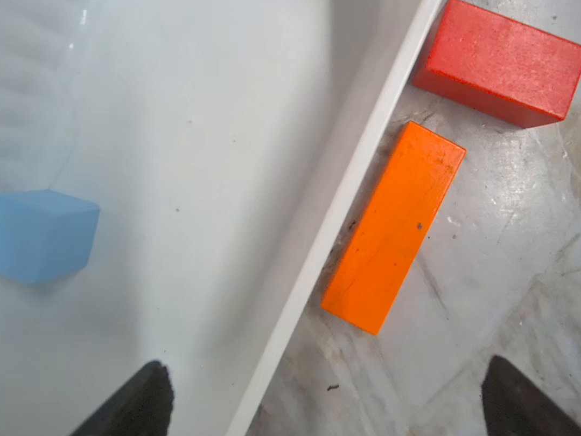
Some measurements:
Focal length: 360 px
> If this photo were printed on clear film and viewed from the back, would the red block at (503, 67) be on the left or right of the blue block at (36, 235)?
Left.
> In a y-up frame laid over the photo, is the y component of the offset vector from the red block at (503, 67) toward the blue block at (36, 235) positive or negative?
Negative.
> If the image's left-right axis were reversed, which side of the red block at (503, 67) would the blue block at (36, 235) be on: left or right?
Right.
